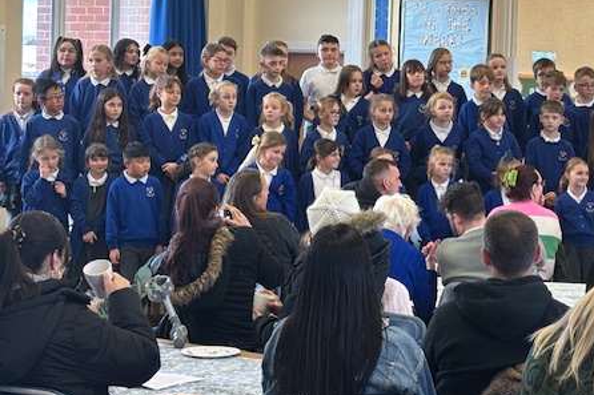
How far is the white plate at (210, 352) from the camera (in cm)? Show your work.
Edges: (180, 352), (241, 352)
True span ≈ 21.8 cm
Span in pixels = 241 - 180 = 61 px
Focal length ≈ 1210 px
Distance from the camera = focal length * true span / span in pixels = 1210 * 21.8 / 61 = 432.4 cm
